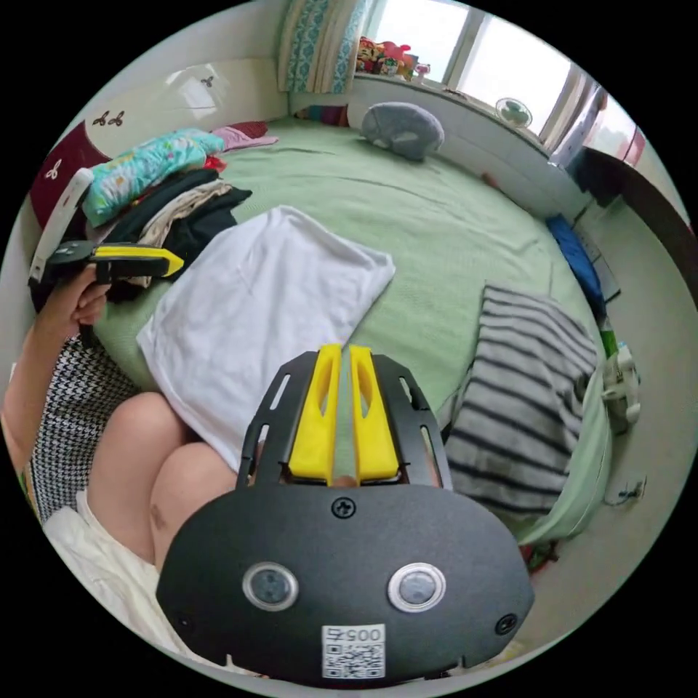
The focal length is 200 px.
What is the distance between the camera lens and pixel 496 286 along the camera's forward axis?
1.054 ft

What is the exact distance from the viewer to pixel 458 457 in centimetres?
19.2

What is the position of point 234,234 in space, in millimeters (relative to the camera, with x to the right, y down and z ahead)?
(-204, -206, 286)

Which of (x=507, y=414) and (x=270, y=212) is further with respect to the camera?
(x=270, y=212)

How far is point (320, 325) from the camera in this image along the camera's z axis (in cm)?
27.9

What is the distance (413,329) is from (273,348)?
20.2 centimetres

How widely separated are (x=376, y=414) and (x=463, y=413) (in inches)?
7.35

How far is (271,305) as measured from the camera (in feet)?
0.914

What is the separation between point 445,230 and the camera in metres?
0.423

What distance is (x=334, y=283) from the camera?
30.8 cm

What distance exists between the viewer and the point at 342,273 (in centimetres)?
31.7

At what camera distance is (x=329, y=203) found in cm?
39.5

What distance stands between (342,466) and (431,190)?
0.851m

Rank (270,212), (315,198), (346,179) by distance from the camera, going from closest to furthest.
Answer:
(270,212)
(315,198)
(346,179)

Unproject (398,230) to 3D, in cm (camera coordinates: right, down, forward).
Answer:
(10.4, -26.6, 39.0)

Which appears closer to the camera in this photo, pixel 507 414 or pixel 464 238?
pixel 507 414

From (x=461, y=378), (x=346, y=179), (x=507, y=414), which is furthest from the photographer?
(x=346, y=179)

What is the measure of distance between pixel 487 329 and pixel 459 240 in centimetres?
29.1

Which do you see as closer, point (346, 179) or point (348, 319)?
point (348, 319)

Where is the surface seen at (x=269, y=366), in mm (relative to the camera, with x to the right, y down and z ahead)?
(-103, 18, 244)

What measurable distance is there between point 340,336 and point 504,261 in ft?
1.679

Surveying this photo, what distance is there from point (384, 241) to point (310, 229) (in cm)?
14.6

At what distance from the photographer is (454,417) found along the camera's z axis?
22.7 centimetres
